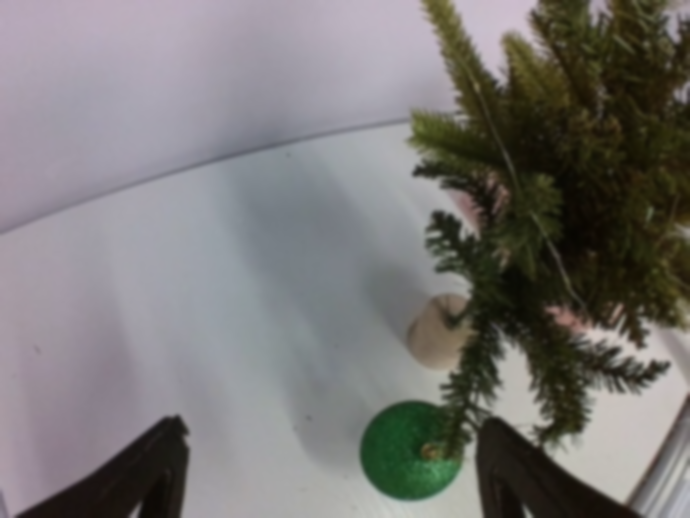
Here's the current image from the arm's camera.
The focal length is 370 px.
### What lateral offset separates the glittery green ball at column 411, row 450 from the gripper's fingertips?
right by 48 millimeters

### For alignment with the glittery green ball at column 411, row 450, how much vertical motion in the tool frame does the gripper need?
down by 112 millimeters

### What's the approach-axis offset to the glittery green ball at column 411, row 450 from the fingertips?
71 millimeters

